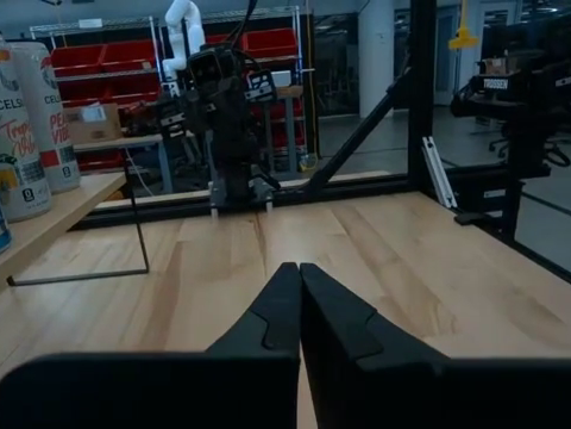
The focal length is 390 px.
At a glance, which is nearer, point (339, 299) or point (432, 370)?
point (432, 370)

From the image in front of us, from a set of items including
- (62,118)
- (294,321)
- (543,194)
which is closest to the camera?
(294,321)

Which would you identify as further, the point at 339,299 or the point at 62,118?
the point at 62,118

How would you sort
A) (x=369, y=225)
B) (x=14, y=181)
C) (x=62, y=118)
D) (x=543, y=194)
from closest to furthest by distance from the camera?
(x=14, y=181)
(x=62, y=118)
(x=369, y=225)
(x=543, y=194)

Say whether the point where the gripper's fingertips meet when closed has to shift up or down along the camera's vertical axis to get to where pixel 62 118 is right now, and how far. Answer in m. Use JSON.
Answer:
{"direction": "up", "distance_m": 0.124}

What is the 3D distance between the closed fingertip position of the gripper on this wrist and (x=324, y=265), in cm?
42.1

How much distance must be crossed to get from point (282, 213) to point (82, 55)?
4.174m

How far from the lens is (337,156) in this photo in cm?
75.5

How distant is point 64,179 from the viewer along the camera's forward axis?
1.330ft

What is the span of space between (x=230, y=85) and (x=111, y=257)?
325 millimetres

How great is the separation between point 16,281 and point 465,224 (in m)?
0.686

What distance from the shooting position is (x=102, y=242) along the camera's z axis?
0.662 meters

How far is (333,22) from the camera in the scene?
15.723ft

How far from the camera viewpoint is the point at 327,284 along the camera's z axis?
9.0 cm

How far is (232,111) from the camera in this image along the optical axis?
1.794ft

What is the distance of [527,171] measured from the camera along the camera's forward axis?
2.664ft

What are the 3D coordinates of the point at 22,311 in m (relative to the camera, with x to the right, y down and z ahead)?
(-0.331, 0.122, 0.466)

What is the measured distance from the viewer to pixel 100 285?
51.6 centimetres

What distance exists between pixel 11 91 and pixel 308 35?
461.8 centimetres

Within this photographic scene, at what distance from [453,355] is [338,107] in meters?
4.964

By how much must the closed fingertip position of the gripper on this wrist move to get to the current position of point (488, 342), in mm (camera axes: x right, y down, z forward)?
(181, 98, 248)

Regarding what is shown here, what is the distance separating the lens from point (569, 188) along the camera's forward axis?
3246mm

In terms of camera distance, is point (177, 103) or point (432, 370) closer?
point (432, 370)

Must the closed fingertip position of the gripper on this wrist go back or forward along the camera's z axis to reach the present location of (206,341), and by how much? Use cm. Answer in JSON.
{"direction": "forward", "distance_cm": 27.9}

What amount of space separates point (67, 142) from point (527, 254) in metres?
0.579

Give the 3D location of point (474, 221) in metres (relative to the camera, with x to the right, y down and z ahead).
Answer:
(0.297, 0.011, 0.614)

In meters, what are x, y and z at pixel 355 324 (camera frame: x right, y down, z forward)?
(0.012, 0.020, 0.070)
